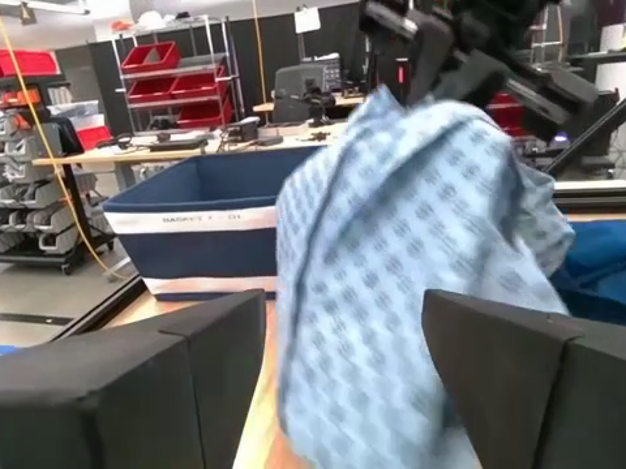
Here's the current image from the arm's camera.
Now find how far the surface at column 118, row 55 is from the hanging garment seen at column 411, row 248.
a) 2.19 metres
b) 4.23 metres
c) 1.14 metres
d) 0.59 metres
b
Work out whether the surface at column 248, row 25 or the hanging garment seen at column 411, row 248 is the more distant one.
a) the hanging garment seen at column 411, row 248
b) the surface at column 248, row 25
b
How far from the camera would you say the surface at column 601, row 213 is?
a) 0.38 metres
b) 0.23 metres
c) 0.63 metres
d) 0.14 metres
c
Which sits closer to the camera, the surface at column 534, row 434 or the surface at column 450, row 306, in this frame?
a) the surface at column 450, row 306
b) the surface at column 534, row 434
b
What's the distance to the surface at column 118, row 55 from the camera position?
a) 3.70 metres
b) 16.58 metres
c) 1.75 metres
d) 7.84 metres
a
How far away does the surface at column 69, row 315 sit from the point where this was shot?
a) 1.23 metres
b) 0.75 metres
c) 1.99 metres
c
Quick one: depth of the surface at column 12, row 91?
a) 2.22 metres
b) 1.20 metres
c) 7.60 metres
d) 4.11 metres
a
how far is it the surface at column 450, row 306 to the surface at column 534, row 434
a) 0.04 metres
b) 0.03 metres
c) 0.07 metres
d) 0.11 metres
b
